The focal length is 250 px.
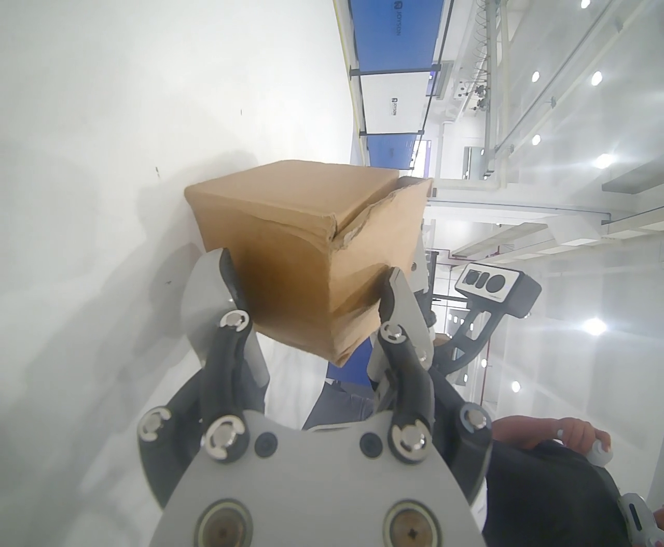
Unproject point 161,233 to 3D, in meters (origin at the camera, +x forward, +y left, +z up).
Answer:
(0.105, 0.070, 0.017)

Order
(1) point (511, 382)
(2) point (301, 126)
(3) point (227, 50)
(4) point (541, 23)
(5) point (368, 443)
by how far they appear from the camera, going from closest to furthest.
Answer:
(5) point (368, 443)
(3) point (227, 50)
(2) point (301, 126)
(4) point (541, 23)
(1) point (511, 382)

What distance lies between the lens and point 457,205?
543.9 centimetres

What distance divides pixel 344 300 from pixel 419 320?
31 mm

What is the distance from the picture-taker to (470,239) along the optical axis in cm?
688.1

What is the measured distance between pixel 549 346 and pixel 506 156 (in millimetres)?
4207

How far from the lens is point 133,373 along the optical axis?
0.321 ft

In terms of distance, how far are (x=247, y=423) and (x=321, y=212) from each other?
6.6 centimetres

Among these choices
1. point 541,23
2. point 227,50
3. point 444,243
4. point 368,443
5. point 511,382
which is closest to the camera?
point 368,443

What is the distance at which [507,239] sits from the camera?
627.6cm

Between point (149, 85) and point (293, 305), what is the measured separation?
0.342 feet

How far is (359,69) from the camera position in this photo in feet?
10.255

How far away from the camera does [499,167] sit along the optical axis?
5174 mm

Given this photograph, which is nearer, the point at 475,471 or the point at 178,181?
the point at 475,471

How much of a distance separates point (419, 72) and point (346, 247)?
13.120 feet

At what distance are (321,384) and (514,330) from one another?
753.7cm

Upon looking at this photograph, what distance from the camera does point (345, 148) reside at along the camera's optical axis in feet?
1.600

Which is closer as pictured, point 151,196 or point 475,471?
point 475,471

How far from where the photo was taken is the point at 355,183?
0.113 metres

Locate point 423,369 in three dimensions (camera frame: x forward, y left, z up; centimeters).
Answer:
(7.7, -3.2, -3.0)

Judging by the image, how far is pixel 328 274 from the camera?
9.0cm

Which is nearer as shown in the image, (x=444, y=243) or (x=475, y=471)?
(x=475, y=471)

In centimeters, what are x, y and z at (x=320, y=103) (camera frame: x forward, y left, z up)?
(31.1, 0.2, 21.6)
